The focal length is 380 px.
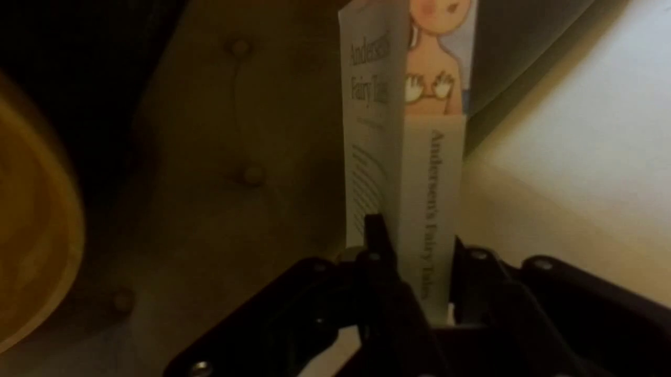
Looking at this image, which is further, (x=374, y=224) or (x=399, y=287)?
(x=374, y=224)

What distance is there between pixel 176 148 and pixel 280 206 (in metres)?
0.112

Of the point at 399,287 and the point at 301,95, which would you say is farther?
the point at 301,95

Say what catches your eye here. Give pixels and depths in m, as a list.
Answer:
- bowl (36,225): 0.294 m

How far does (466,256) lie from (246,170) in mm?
255

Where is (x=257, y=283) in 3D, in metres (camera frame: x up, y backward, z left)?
(-0.078, -0.324, 0.067)

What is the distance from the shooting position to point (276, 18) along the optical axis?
0.384 metres

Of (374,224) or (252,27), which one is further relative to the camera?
(252,27)

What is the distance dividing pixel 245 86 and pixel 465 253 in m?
0.296

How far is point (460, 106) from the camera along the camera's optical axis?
0.386 ft

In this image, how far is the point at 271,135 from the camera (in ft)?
1.160

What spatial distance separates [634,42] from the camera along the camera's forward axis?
36.5 cm

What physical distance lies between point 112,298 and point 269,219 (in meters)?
0.147

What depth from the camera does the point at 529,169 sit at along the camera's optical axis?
0.355 metres

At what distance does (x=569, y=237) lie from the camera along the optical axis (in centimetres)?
34.3

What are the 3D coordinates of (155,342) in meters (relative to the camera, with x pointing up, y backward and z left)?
(-0.125, -0.317, 0.149)

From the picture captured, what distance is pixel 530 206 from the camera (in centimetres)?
35.0

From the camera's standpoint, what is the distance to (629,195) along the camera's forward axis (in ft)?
1.135
